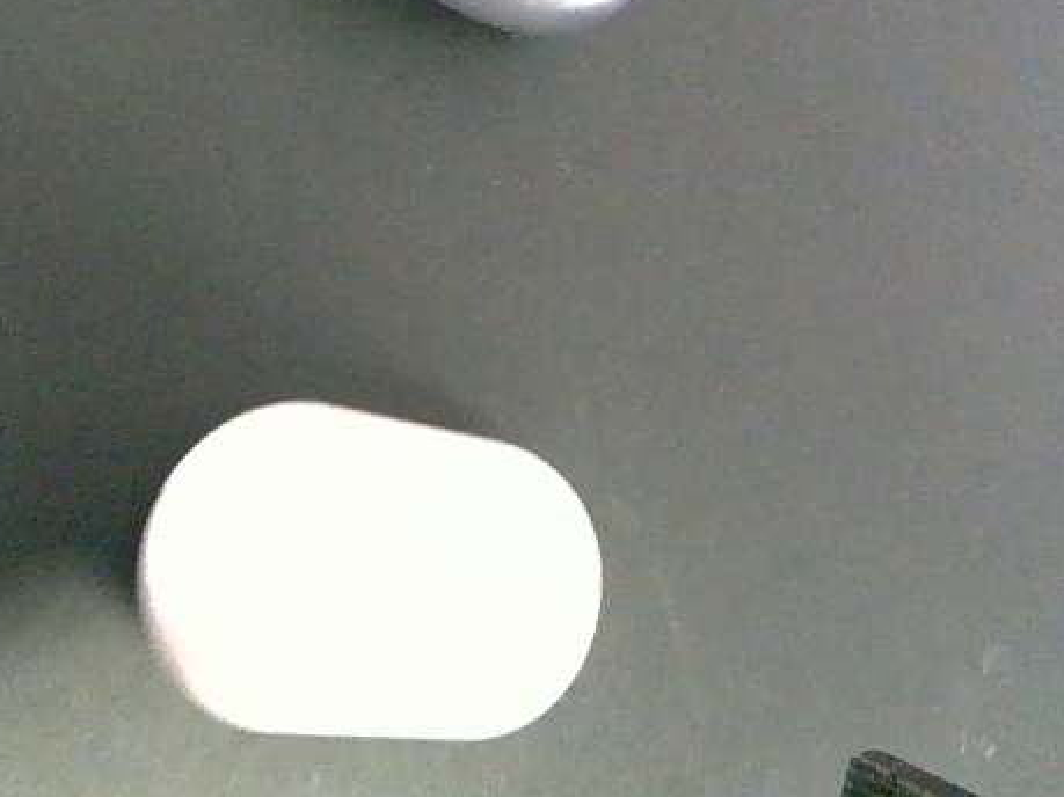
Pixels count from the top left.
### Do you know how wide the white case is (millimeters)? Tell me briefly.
About 41 mm.

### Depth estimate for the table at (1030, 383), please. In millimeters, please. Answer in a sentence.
I'd say 246 mm.

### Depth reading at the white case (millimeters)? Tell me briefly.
Approximately 131 mm.

